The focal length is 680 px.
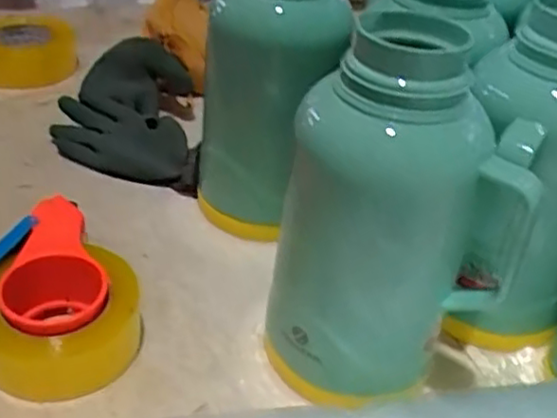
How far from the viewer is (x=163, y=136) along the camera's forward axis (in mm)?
768

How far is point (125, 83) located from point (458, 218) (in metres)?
0.541

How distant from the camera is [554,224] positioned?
520 millimetres

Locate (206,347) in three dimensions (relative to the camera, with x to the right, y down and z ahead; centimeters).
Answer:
(-5.8, 11.0, 54.2)

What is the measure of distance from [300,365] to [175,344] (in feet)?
0.335

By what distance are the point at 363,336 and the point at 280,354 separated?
0.069m

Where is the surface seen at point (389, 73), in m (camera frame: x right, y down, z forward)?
(0.066, -0.081, 0.407)

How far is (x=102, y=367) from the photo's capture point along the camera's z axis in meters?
0.489

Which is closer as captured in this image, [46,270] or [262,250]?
[46,270]

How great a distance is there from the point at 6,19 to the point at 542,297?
84.2cm

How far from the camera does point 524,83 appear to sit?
19.32 inches

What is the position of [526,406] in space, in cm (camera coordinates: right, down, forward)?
(15.9, 12.6, 44.3)

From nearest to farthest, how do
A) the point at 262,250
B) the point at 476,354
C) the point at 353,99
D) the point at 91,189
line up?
1. the point at 353,99
2. the point at 476,354
3. the point at 262,250
4. the point at 91,189

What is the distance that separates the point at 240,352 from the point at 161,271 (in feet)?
0.369

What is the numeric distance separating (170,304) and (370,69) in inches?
10.66

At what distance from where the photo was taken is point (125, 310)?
1.634ft

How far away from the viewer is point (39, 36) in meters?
0.943

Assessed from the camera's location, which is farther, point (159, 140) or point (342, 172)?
point (159, 140)

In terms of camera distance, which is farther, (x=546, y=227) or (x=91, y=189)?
(x=91, y=189)

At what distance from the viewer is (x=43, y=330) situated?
47.5cm

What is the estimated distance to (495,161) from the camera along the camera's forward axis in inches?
16.25

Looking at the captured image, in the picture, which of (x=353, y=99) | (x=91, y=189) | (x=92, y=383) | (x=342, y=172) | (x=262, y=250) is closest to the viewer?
(x=353, y=99)

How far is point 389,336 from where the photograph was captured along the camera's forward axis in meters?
0.480
